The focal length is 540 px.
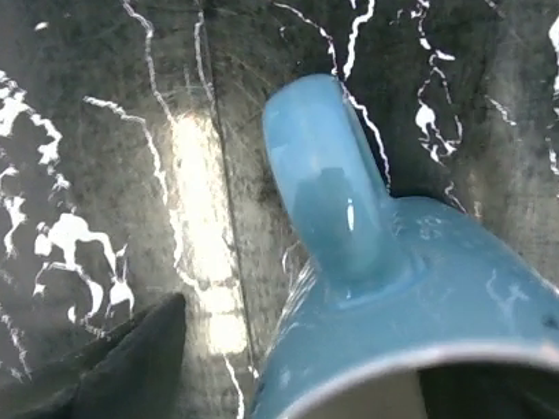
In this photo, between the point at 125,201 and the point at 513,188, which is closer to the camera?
the point at 513,188

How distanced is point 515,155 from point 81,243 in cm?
15.8

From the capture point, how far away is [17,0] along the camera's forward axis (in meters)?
0.18

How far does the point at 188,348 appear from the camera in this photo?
8.47 inches

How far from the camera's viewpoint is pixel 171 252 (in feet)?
0.66

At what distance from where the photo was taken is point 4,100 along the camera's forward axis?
19.1 cm

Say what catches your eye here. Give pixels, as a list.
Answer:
- teal-blue cup (408,290)

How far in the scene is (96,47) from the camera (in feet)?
0.59

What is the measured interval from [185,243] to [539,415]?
148 millimetres

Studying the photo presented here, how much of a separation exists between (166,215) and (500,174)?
0.12 m

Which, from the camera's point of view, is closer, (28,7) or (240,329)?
(28,7)

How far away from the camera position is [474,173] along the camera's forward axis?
0.575 ft

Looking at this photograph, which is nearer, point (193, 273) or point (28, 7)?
point (28, 7)

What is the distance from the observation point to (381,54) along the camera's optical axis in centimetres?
16.7

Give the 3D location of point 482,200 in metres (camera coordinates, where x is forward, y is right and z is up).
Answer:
(0.178, 0.068, 0.003)

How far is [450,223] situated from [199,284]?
0.325 feet

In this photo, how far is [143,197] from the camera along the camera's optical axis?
195 millimetres

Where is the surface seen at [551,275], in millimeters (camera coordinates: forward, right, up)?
(183, 96, -23)
